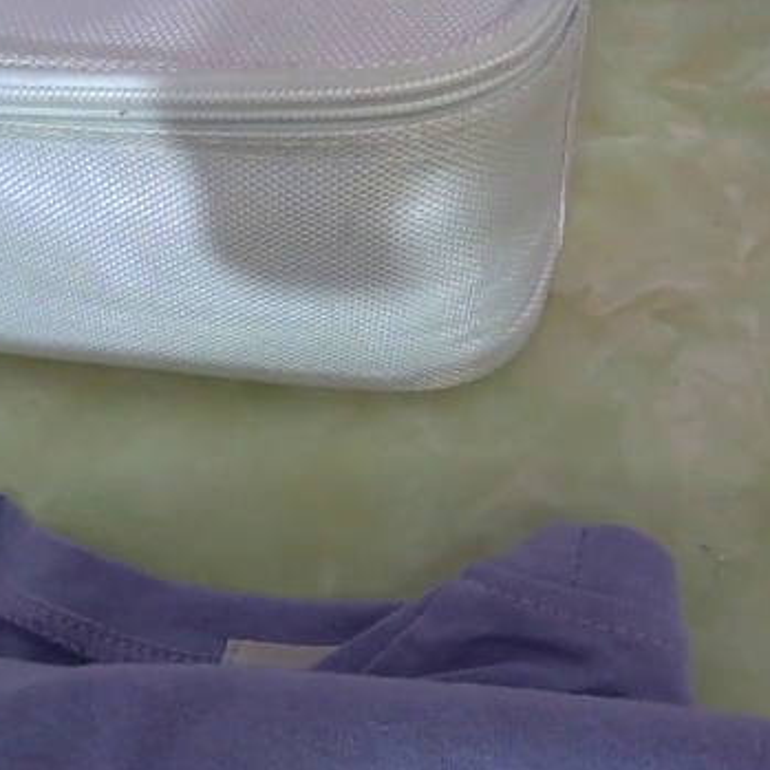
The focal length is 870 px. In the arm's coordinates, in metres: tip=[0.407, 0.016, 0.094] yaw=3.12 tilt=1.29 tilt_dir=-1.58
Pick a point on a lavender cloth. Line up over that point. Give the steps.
Lavender cloth: pixel (508, 707)
Spot straight below the gripper: (407, 719)
Gap right in the picture ~ 0.015 m
Gap up in the picture ~ 0.001 m
Picture right, in the arm's axes = (cos(yaw), sin(yaw)) = (cos(3.12), sin(3.12)) = (-1.000, 0.022)
Picture up, in the arm's axes = (-sin(yaw), cos(yaw)) = (-0.022, -1.000)
Move = gap right * picture right + gap up * picture up = 0.015 * (-1.000, 0.022) + 0.001 * (-0.022, -1.000) = (-0.015, -0.001) m
Target = tip + move = (0.407, 0.016) + (-0.015, -0.001) = (0.392, 0.015) m
Length of the move = sqrt((-0.015)**2 + (-0.001)**2) = 0.015 m
Lined up to begin with (within 0.02 m)? 0.015 < 0.02, so yes
